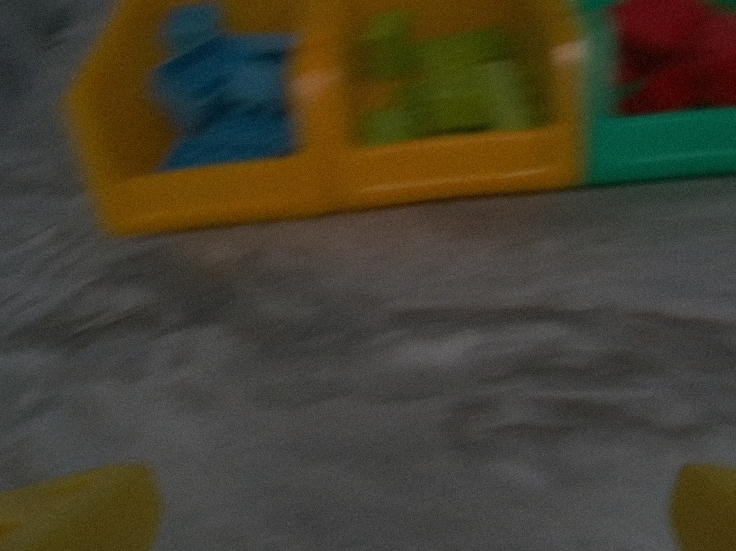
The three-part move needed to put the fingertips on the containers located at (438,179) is 13 mm right, 16 mm up and 182 mm forward.
